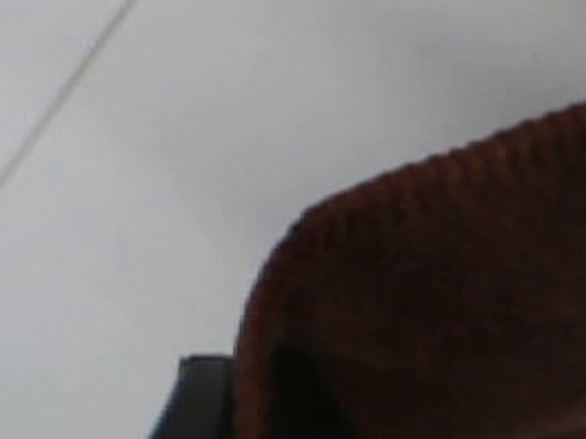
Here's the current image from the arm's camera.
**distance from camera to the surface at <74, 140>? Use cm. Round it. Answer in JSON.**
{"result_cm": 48}

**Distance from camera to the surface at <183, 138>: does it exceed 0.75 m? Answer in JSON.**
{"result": false}

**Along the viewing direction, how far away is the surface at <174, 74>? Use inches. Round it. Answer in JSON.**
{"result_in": 19}

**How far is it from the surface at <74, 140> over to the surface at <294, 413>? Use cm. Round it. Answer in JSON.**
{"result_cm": 39}

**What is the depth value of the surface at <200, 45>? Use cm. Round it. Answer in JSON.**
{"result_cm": 47}

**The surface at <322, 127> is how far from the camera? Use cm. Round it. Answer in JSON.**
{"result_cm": 45}

